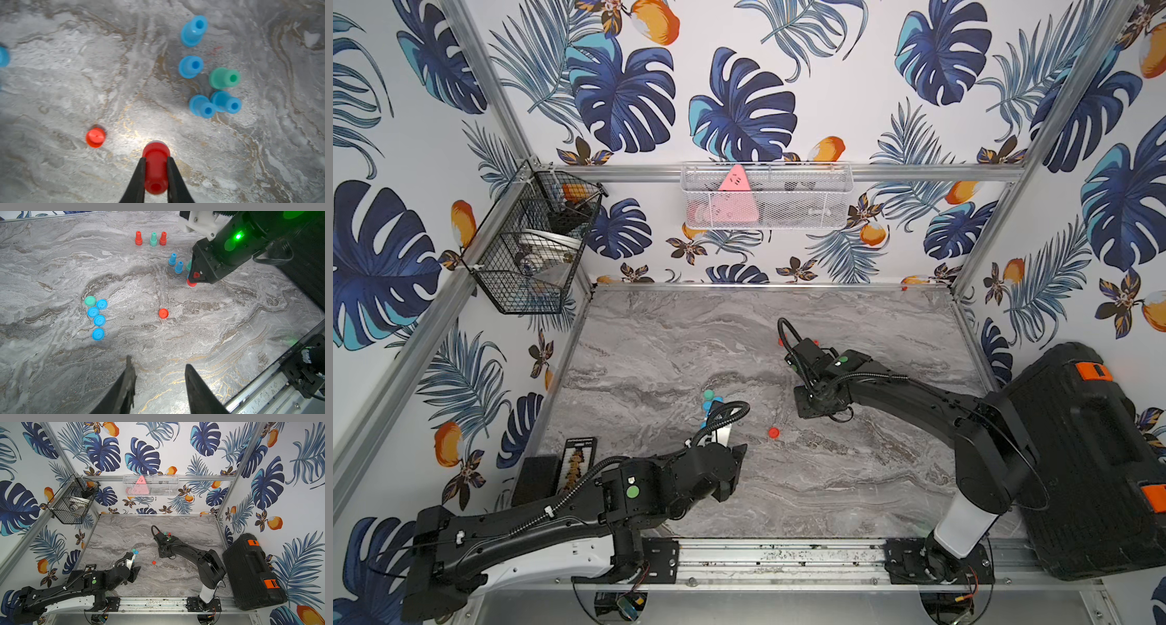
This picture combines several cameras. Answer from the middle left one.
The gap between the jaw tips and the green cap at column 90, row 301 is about 274 mm.
